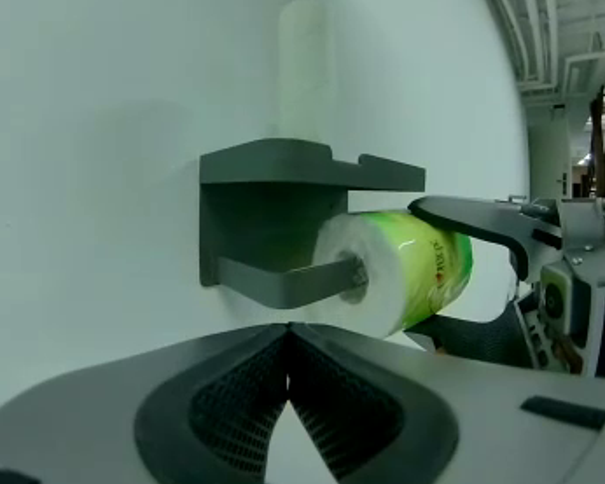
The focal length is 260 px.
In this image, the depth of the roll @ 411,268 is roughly 15.7 cm.
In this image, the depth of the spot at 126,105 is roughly 13.5 cm.
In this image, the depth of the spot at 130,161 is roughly 14.6 cm.
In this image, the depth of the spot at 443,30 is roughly 46.8 cm.
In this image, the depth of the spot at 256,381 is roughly 8.7 cm.
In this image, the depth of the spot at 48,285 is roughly 12.4 cm.
